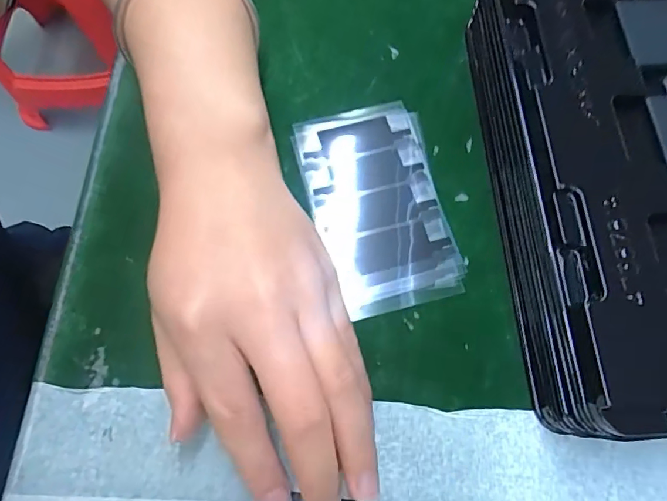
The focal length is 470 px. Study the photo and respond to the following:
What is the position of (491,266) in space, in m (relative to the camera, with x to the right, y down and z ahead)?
(0.076, 0.008, 0.220)

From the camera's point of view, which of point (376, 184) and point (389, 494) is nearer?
point (389, 494)

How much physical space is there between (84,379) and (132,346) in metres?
0.024

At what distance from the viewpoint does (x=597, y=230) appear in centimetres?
16.6

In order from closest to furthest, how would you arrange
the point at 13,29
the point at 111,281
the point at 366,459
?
1. the point at 366,459
2. the point at 111,281
3. the point at 13,29

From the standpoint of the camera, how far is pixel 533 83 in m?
0.190

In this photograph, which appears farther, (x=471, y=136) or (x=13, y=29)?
(x=13, y=29)

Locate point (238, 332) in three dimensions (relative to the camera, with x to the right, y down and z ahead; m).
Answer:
(-0.032, 0.028, 0.158)

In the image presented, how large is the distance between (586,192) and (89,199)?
0.226m

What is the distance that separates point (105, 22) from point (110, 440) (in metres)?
0.819

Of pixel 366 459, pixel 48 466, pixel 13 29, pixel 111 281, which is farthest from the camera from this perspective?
pixel 13 29

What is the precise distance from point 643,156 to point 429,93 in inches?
4.78

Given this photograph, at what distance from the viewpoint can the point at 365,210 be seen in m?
0.229

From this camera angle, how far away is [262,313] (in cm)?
16.0

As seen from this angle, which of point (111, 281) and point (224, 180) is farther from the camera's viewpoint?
point (111, 281)

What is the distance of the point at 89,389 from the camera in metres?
0.206

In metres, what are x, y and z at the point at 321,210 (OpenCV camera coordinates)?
(-0.006, -0.020, 0.230)

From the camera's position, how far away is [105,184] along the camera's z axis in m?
0.240

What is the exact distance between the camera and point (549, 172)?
0.175 meters

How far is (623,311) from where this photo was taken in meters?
0.156

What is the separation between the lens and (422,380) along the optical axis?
203 mm

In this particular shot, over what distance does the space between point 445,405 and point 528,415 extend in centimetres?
3.5

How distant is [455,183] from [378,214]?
44 millimetres
